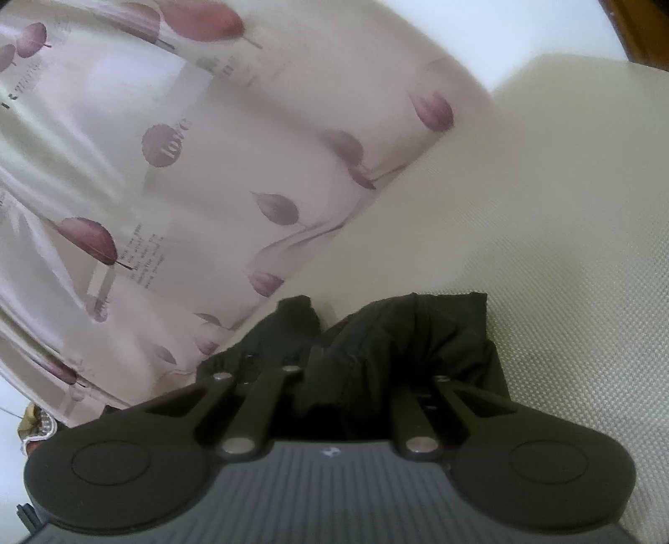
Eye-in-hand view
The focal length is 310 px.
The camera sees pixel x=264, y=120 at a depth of 41.5 centimetres.
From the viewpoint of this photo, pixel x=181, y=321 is 65.1 centimetres away.
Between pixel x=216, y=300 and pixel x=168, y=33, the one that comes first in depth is pixel x=168, y=33.
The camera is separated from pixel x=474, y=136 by 35.7 centimetres.
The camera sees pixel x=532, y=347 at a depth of 16.9 centimetres.
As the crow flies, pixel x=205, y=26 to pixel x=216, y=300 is 48.9 centimetres.
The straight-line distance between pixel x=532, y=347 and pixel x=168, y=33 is 50.7 centimetres.
